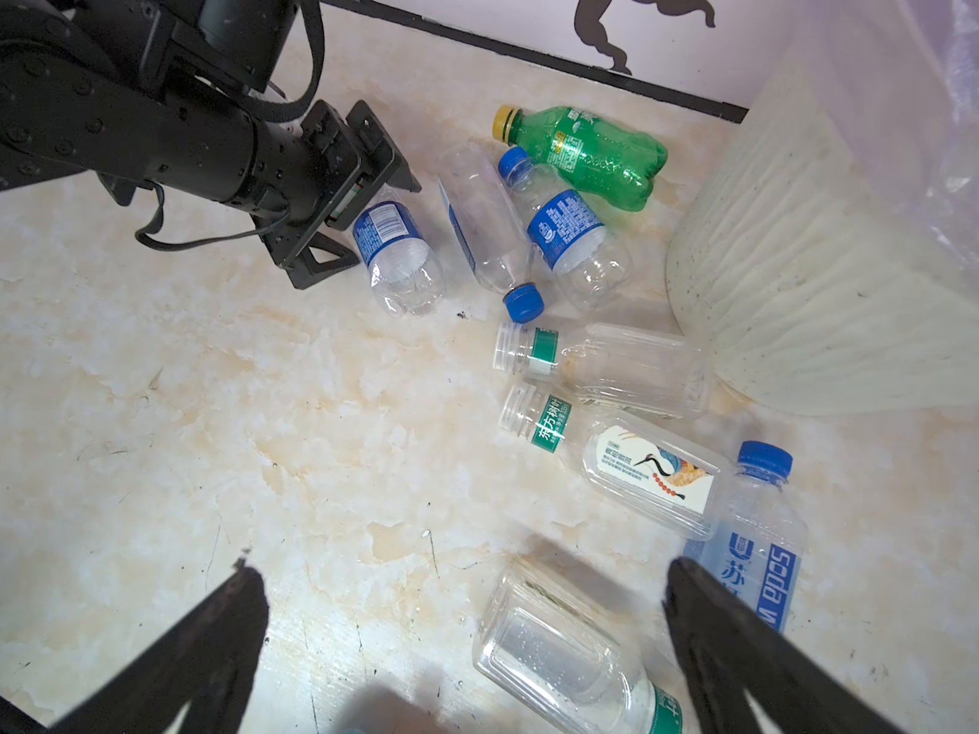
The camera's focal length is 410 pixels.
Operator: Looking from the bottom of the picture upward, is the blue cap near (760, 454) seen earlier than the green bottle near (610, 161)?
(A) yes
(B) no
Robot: A
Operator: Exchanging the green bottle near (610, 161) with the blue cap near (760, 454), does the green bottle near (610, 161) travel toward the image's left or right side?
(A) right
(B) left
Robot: A
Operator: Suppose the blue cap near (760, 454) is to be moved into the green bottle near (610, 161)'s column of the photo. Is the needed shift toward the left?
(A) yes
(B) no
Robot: A
